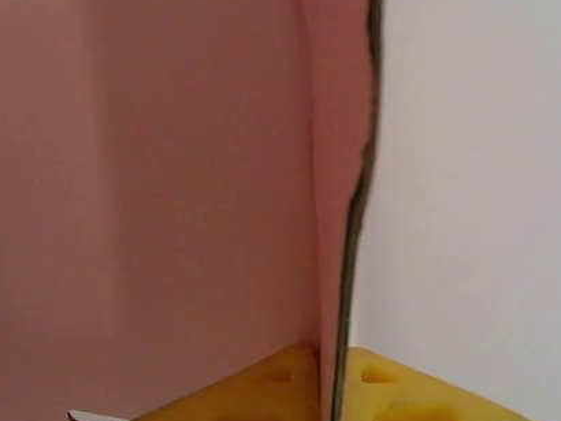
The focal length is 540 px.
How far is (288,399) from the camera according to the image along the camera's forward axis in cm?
7.5

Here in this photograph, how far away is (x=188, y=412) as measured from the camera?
0.237ft

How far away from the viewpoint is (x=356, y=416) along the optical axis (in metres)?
0.070

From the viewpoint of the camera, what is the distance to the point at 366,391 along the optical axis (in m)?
0.076

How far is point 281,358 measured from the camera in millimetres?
87

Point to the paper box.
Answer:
[125, 112]
